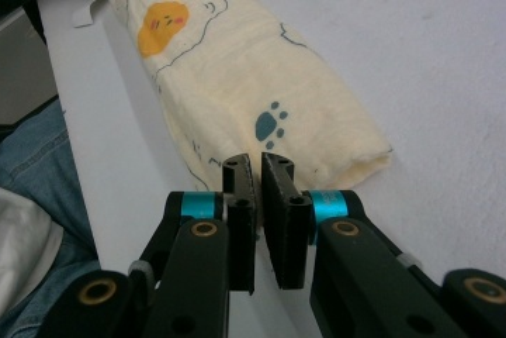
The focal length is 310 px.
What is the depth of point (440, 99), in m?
0.12
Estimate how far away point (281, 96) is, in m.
0.13
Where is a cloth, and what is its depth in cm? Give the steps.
Pixel: (255, 97)
Edge pixels: (168, 124), (316, 52)
Span in pixels = sqrt((316 - 168)^2 + (124 - 52)^2) = 165 px
Real span: about 8.3 cm
Depth = focal length * real span / span in pixels = 310 * 8.3 / 165 = 15.6 cm
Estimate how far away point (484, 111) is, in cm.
11.2
